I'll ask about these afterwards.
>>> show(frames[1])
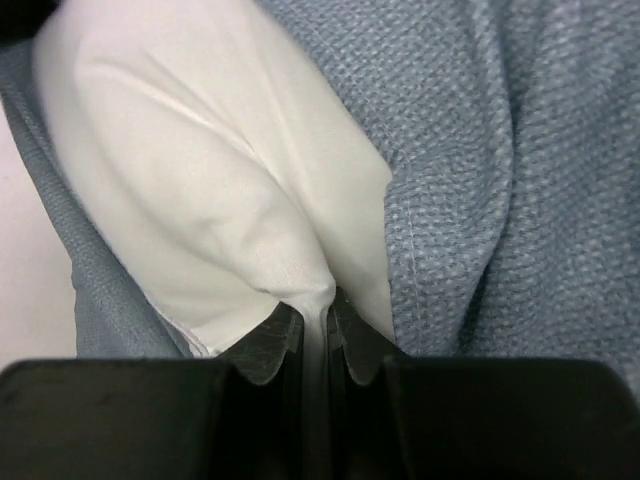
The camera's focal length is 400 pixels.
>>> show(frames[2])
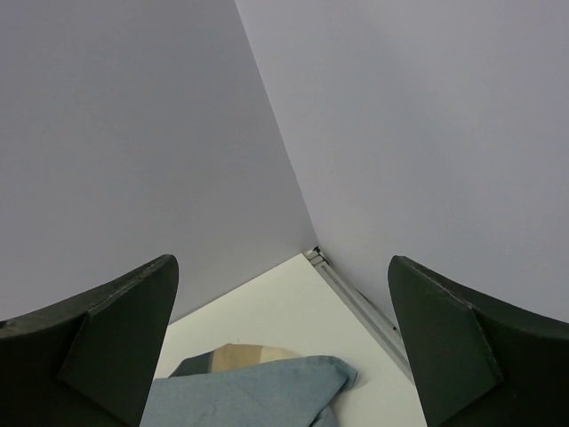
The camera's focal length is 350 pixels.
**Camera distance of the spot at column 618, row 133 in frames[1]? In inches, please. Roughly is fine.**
5

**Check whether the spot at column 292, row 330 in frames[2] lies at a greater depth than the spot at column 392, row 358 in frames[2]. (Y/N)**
Y

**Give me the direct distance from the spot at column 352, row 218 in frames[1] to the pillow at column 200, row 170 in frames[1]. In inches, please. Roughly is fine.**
2

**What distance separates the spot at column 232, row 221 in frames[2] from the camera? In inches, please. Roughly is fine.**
34

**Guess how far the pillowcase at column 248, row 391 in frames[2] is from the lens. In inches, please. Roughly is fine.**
26

